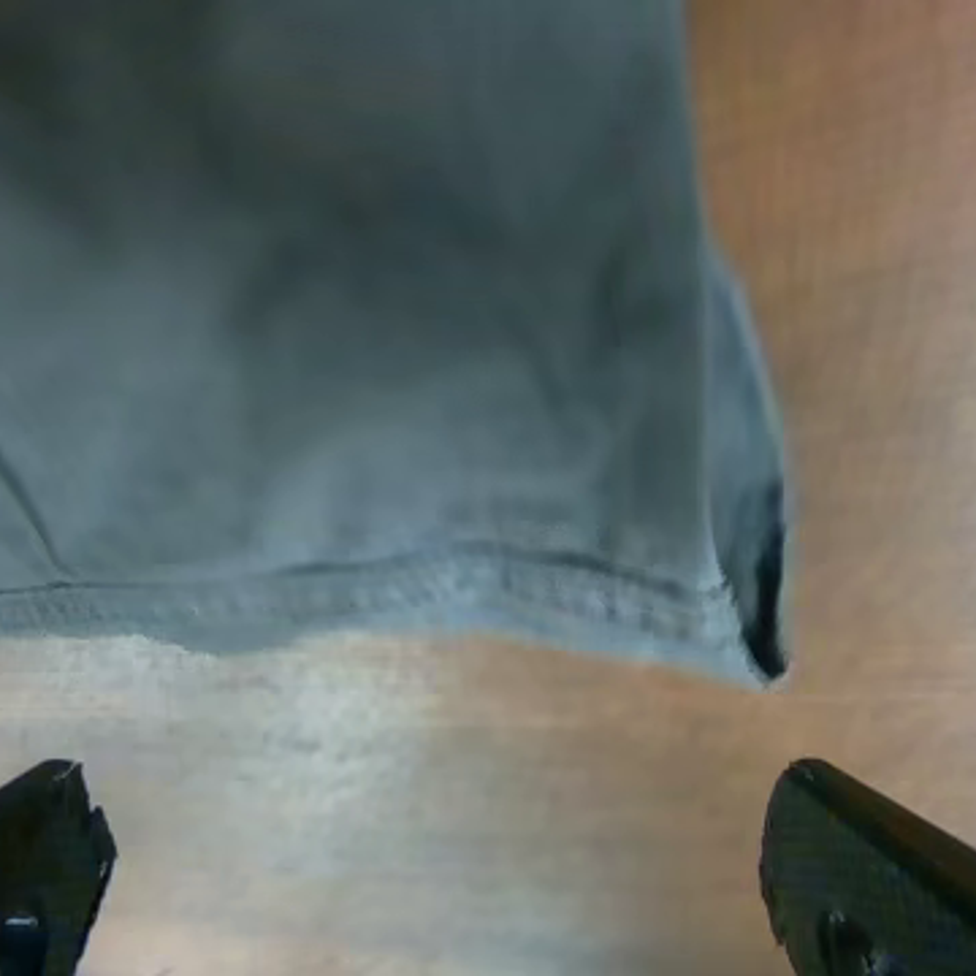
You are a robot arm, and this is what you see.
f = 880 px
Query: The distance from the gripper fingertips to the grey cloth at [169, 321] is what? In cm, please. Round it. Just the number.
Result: 12
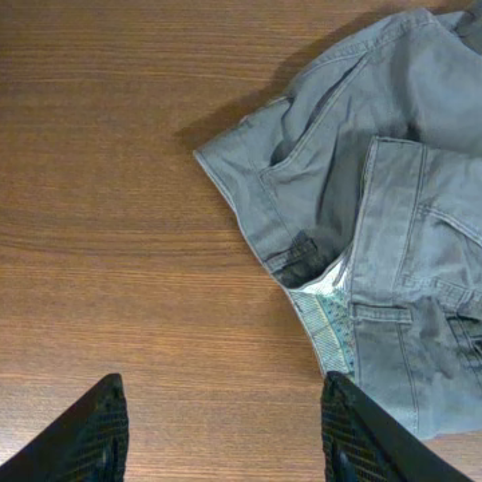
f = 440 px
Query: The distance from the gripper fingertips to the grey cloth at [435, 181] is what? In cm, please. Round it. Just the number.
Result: 28
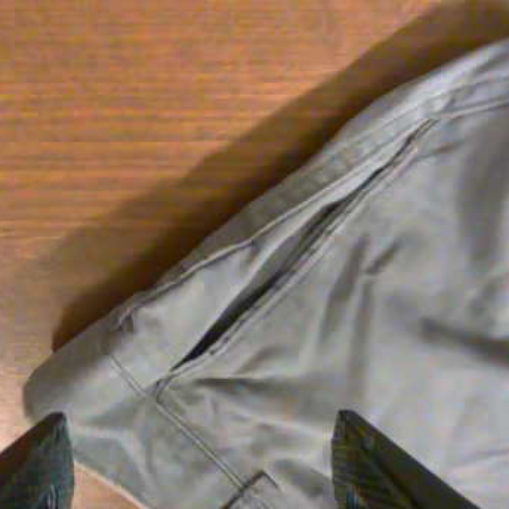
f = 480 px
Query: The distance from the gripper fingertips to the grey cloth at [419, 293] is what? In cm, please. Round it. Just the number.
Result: 16
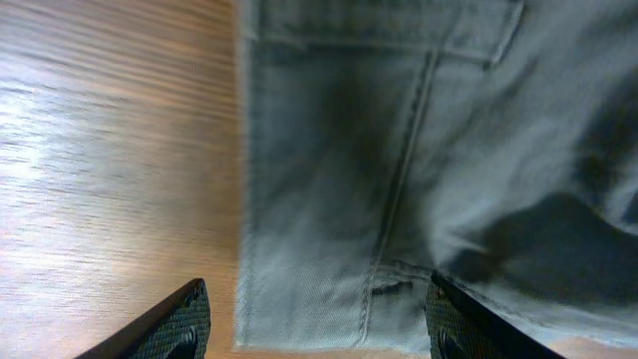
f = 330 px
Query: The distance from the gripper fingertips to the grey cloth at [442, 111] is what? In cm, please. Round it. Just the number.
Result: 6
